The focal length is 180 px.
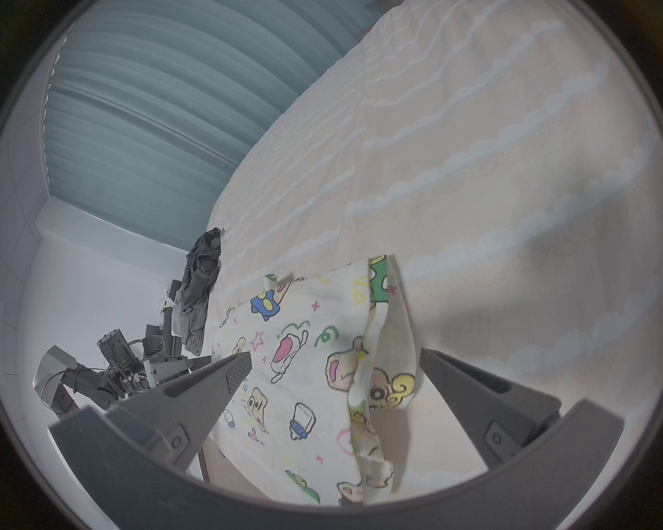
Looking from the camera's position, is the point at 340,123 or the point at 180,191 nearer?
the point at 340,123

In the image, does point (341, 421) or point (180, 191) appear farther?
point (180, 191)

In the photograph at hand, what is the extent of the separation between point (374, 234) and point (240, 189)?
772mm

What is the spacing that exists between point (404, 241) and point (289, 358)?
0.139 meters

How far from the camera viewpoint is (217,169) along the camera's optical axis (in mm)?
1296

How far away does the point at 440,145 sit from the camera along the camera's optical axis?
13.2 centimetres

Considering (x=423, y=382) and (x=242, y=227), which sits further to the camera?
(x=242, y=227)

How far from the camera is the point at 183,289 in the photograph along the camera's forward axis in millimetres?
532

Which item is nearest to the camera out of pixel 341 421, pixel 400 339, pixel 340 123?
pixel 341 421

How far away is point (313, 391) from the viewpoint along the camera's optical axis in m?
0.112

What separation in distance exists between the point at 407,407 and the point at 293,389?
8.7 centimetres

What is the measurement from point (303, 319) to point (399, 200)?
0.442 ft

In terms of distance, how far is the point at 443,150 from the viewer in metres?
0.129

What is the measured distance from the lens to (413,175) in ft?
0.479

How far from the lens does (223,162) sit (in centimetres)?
124.4

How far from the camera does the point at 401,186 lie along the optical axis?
5.98 inches

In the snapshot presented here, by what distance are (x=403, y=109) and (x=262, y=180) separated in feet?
1.471

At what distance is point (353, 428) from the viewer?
3.14 inches

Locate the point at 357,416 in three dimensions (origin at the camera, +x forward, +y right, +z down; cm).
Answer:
(8.2, 1.5, 8.5)

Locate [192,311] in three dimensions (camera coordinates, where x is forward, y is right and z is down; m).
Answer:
(0.489, -0.454, 0.151)

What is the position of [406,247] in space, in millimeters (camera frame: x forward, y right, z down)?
(136, 60, -14)

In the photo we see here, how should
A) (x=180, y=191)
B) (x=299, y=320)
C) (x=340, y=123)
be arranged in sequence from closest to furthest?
(x=299, y=320) → (x=340, y=123) → (x=180, y=191)

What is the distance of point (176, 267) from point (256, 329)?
2.666 m
